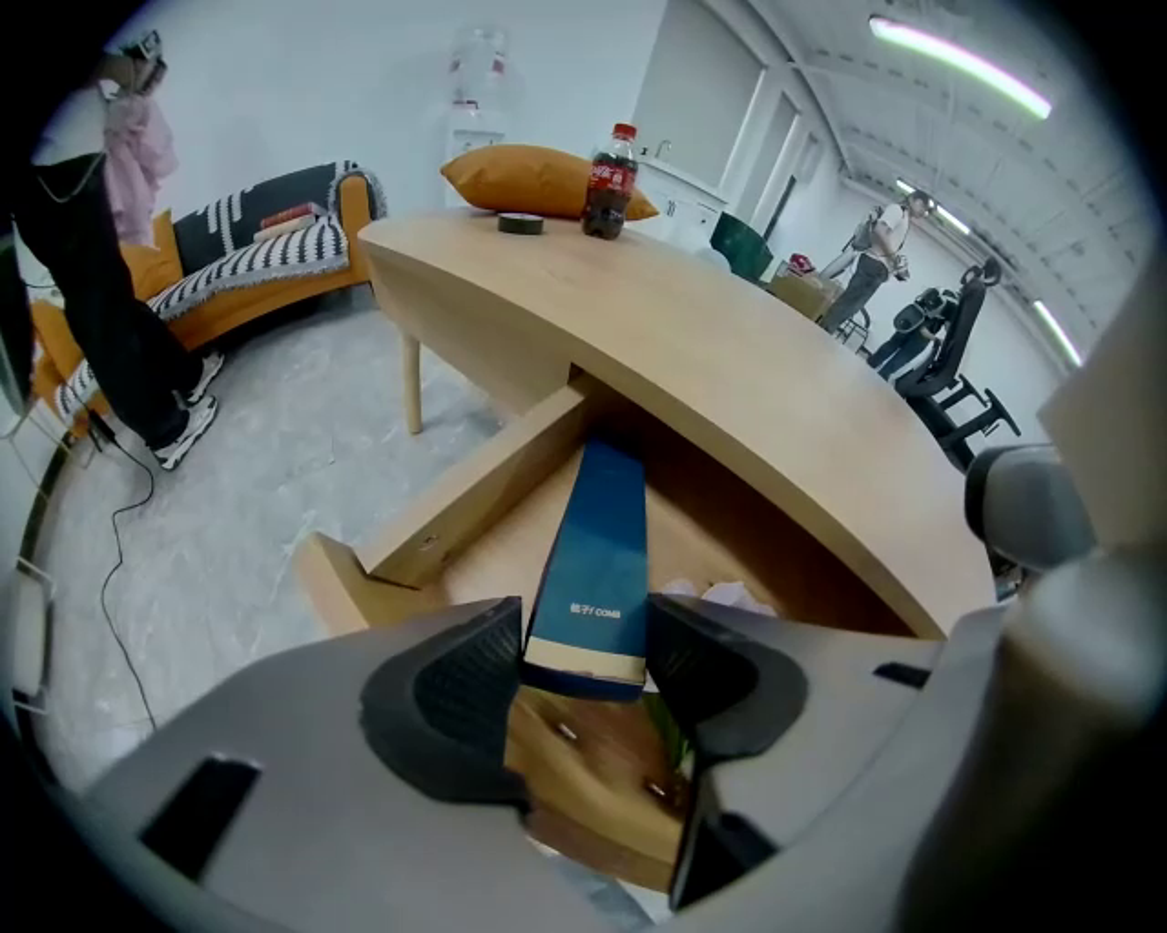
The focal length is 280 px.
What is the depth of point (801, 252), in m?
2.772
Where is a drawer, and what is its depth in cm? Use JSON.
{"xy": [427, 531], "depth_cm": 11.3}
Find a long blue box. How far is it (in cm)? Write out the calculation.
Pixel: (604, 545)
Endpoints: (544, 567), (647, 572)
Span in pixels = sqrt((647 - 544)^2 + (572 - 567)^2) = 103 px
True span ≈ 4.0 cm
Depth = focal length * true span / span in pixels = 280 * 4.0 / 103 = 10.9 cm
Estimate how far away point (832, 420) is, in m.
0.147
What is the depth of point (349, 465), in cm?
49.8
